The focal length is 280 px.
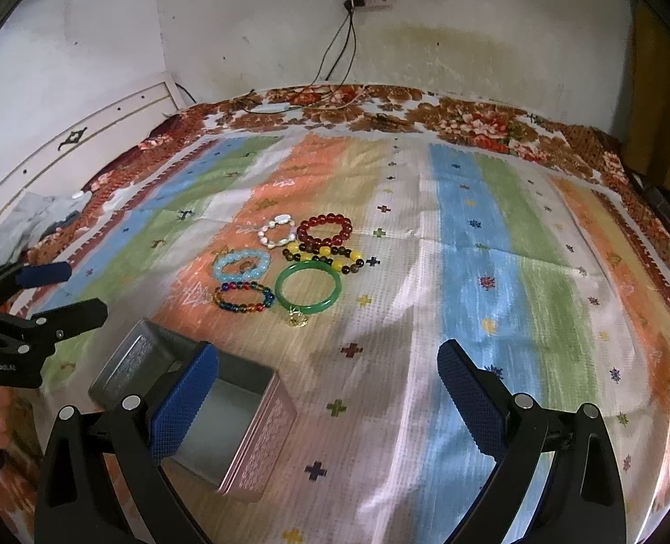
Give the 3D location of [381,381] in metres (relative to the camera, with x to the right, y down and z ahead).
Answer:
(0.039, 0.091, 0.215)

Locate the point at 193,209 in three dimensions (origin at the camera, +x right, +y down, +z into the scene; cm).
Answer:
(-25.4, -11.2, 43.7)

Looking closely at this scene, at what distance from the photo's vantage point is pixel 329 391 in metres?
0.216

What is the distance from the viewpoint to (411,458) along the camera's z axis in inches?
6.57

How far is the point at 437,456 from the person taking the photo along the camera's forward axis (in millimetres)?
167

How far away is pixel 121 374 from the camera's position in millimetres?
165

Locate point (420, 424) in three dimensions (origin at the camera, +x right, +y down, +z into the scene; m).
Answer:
(0.069, 0.122, 0.187)

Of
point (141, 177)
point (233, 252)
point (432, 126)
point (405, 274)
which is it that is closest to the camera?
point (405, 274)

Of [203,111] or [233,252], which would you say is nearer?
[233,252]

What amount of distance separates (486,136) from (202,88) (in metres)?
1.220

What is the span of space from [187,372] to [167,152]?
0.906 meters

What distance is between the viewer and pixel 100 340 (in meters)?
0.239

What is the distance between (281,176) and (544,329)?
1.639 ft

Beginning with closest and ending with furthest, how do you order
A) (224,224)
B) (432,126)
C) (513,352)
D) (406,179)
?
(513,352) < (224,224) < (406,179) < (432,126)

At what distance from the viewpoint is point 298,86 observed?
3.000 ft

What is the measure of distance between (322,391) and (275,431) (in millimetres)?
65

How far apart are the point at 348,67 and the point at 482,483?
1163mm

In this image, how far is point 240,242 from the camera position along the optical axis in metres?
0.368

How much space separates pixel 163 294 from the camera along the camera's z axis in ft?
0.973

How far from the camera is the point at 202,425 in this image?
0.623ft

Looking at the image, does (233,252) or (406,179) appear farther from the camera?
(406,179)

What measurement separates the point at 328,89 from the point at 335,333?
972mm

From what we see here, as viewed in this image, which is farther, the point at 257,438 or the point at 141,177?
the point at 141,177
